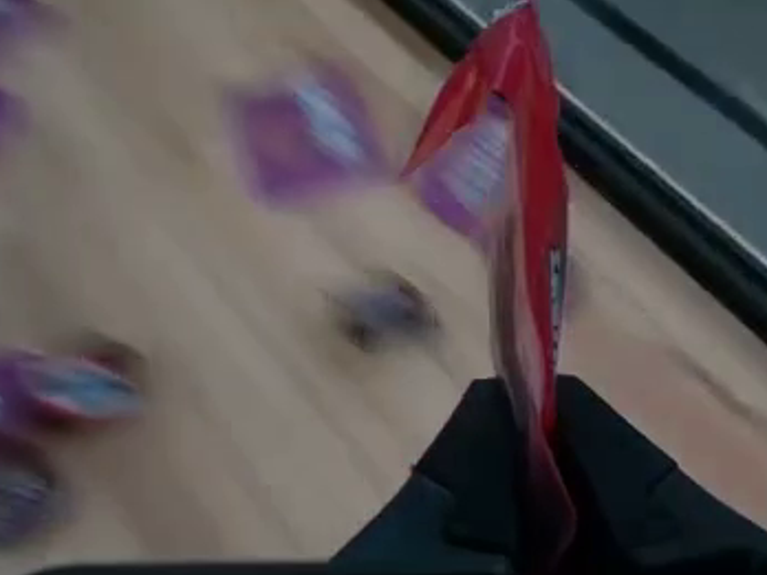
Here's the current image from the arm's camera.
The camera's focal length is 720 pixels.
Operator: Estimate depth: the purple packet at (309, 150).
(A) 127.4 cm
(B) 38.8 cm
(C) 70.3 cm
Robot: B
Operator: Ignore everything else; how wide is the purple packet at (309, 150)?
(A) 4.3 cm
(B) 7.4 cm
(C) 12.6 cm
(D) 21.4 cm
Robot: B
